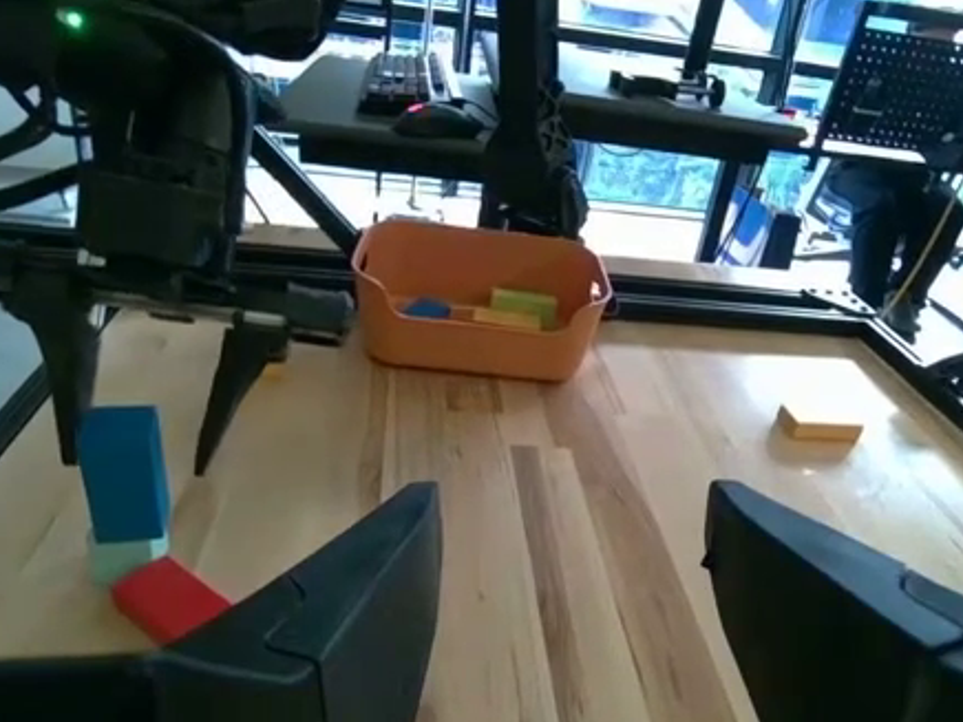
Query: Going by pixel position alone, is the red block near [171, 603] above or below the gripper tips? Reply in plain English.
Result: The red block near [171, 603] appears below the gripper tips in the shot.
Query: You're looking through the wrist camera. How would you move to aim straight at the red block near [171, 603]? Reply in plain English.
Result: Getting the TCP in line with the red block near [171, 603] takes 17.4 cm left and 16.0 cm down.
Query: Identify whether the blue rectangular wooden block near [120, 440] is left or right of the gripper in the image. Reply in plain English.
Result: To grasp the blue rectangular wooden block near [120, 440], the jaws have to slide left.
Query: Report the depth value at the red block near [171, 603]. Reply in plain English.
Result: The scene depth at the red block near [171, 603] is 33.9 cm.
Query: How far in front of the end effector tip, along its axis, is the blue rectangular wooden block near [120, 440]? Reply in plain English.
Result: Along the gripper's pointing direction, the blue rectangular wooden block near [120, 440] lies ahead of the fingertips by 19.4 cm.
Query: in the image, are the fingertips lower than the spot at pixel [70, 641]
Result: No.
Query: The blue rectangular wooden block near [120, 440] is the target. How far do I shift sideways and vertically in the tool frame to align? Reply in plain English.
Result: The alignment correction needed for the blue rectangular wooden block near [120, 440] in gripper coordinates is 18.8 cm left and 7.9 cm down.
